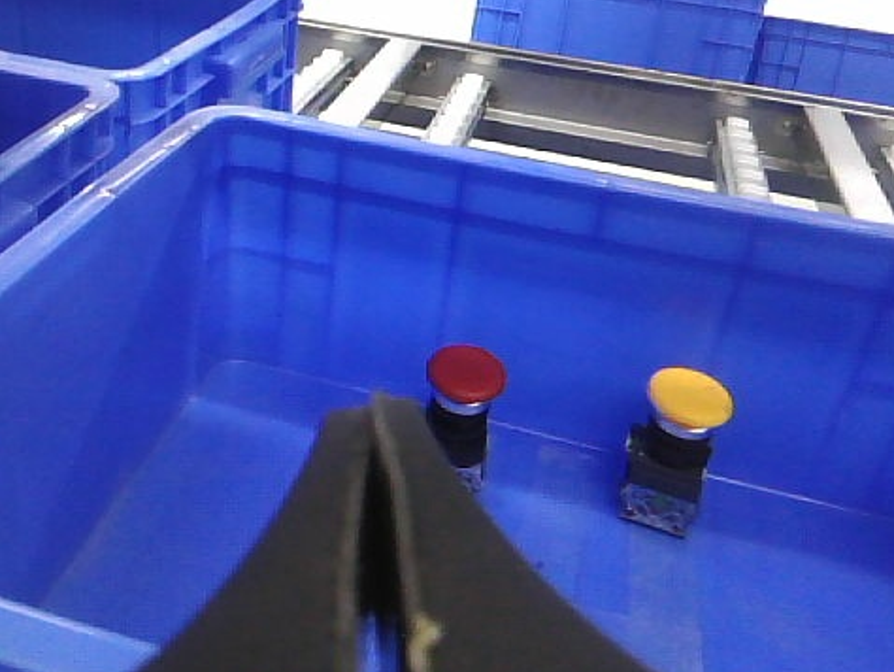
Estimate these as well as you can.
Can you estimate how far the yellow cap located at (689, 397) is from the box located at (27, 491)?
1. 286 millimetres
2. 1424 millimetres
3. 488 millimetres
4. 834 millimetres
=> 1
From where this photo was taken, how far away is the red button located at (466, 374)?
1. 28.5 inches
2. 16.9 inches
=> 2
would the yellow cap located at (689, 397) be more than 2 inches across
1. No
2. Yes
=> 1
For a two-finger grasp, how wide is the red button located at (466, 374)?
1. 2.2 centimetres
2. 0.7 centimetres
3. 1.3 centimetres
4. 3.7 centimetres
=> 4
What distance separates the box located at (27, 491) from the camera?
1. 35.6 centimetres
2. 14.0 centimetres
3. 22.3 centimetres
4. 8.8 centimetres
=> 1
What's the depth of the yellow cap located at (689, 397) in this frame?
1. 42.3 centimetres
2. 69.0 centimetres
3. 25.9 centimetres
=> 1
